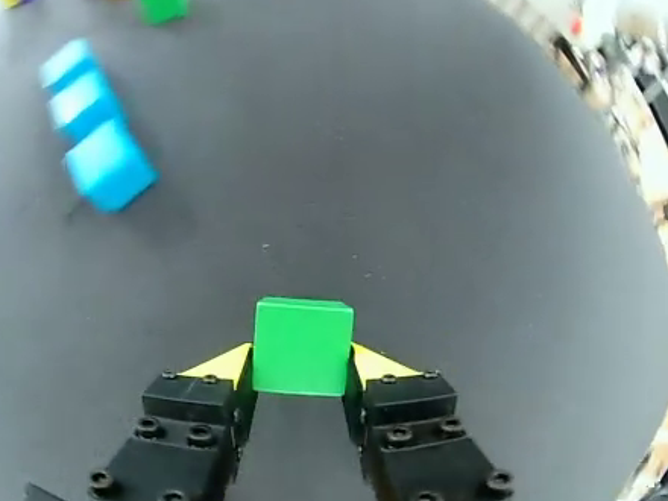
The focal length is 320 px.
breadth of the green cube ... 1.3 inches
